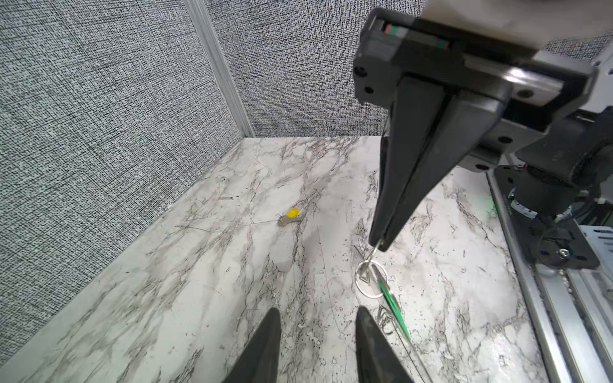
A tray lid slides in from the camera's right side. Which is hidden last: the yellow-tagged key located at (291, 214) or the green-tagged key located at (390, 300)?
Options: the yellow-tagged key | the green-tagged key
the yellow-tagged key

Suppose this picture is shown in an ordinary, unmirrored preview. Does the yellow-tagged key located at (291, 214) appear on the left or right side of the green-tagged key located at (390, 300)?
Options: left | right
left

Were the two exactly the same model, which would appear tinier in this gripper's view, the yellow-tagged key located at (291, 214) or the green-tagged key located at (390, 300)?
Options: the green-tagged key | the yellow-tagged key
the yellow-tagged key

